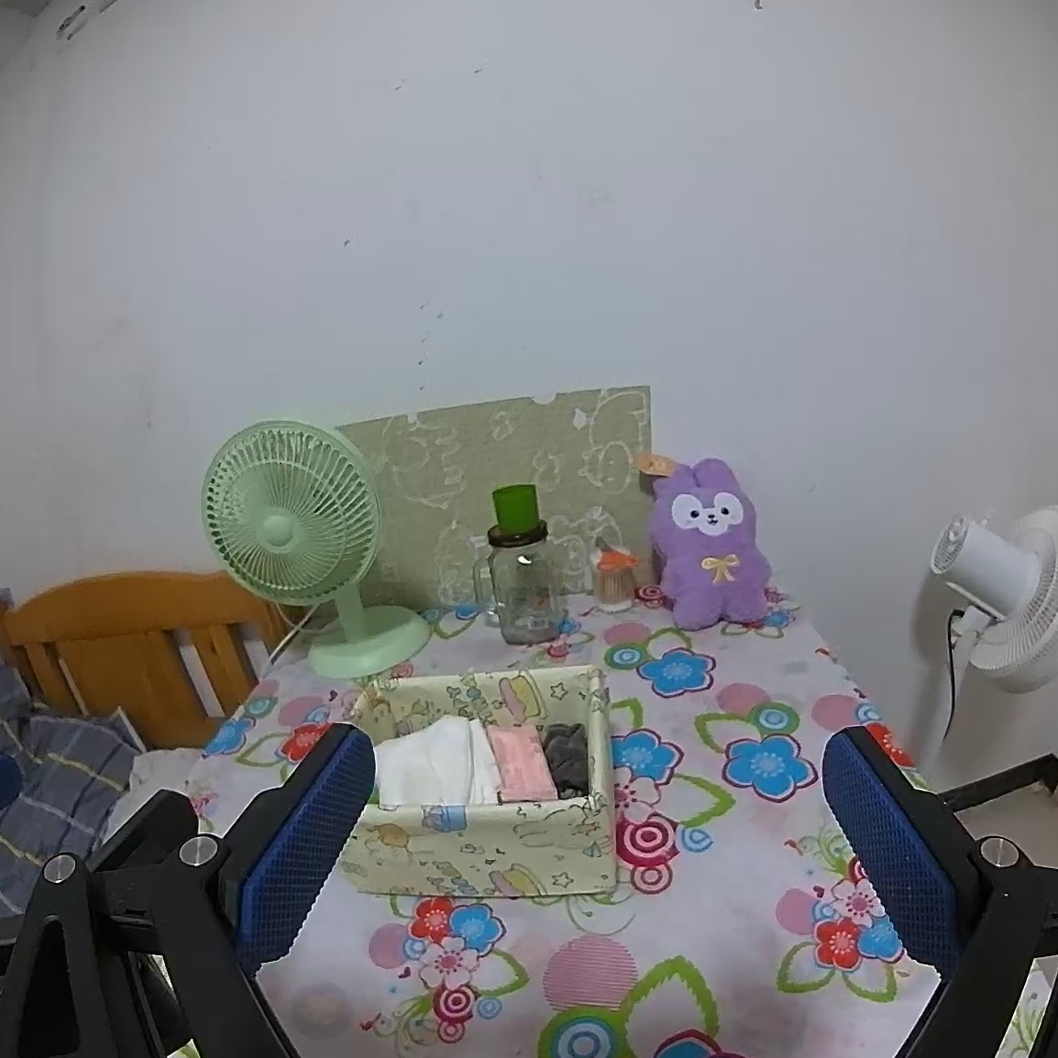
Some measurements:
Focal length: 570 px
Prompt: If this photo were flipped top to bottom, which half would the purple plush rabbit appear in, left or right?
A: right
B: left
Response: A

Prompt: If the white fan were spun around to face directly away from the purple plush rabbit, which side of the picture would it be facing, left or right?
A: right
B: left
Response: A

Prompt: Scanning the photo from its right edge to its left, does the centre come after or before the flowery cloth at x=741, y=988?
A: before
B: after
Response: B

Prompt: Suppose a robot drags the white fan a little to the left. Relative to the image, is that away from the centre or toward the centre?
A: away from the centre
B: toward the centre
Response: B

